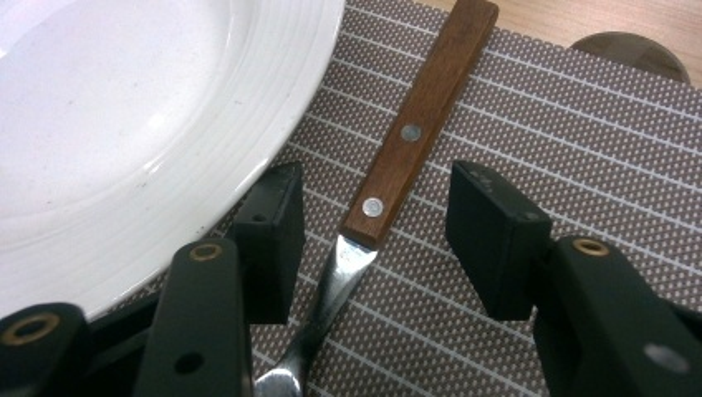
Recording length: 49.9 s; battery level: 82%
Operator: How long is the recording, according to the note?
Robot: 49.9 s
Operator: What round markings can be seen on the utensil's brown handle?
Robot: Two silvery metal rivets
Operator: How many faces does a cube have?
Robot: Six faces
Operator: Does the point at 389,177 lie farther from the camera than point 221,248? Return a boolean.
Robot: true
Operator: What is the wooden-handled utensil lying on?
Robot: A striped woven placemat
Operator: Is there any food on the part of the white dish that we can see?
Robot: No, the visible part of the dish has no food on it.
